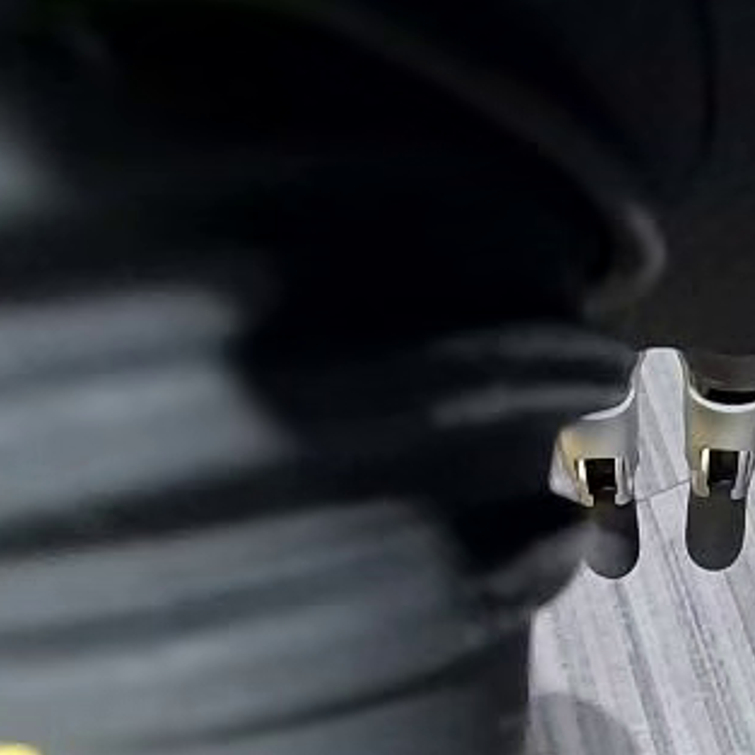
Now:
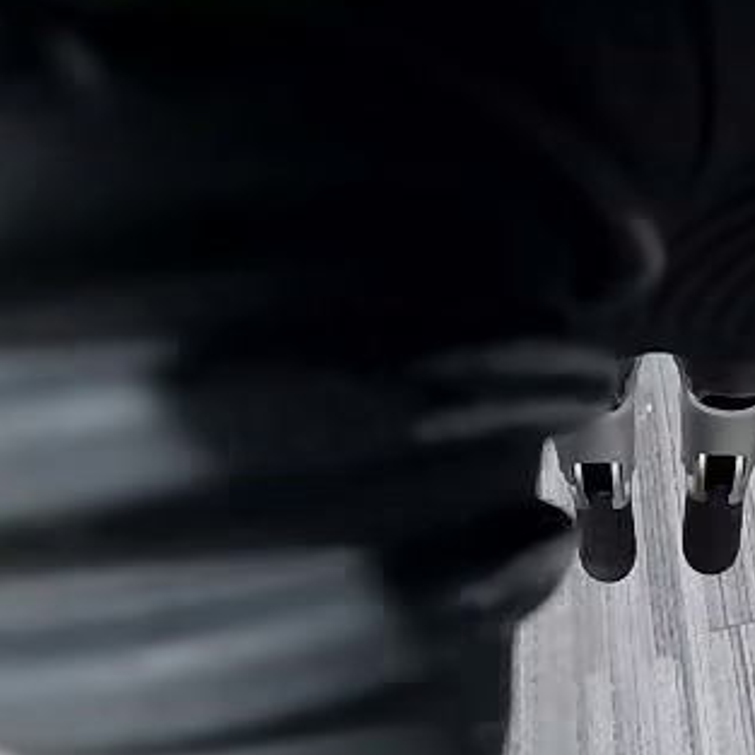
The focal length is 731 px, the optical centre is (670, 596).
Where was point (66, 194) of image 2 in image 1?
on the gripper
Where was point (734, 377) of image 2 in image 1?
on the gripper
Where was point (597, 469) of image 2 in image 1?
on the gripper
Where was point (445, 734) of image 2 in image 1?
on the gripper
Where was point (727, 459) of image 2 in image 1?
on the gripper
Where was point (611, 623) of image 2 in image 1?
hidden
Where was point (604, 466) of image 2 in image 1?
on the gripper
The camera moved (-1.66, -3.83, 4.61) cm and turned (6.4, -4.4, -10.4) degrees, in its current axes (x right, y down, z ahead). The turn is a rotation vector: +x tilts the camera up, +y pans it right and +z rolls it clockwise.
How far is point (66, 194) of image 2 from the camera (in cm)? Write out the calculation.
Same point in image 1: it moves with the camera, so can't triangulate
Estimated depth ≈ 3.5 cm
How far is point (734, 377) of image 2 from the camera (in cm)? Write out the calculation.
Same point in image 1: it moves with the camera, so can't triangulate
Estimated depth ≈ 11.0 cm
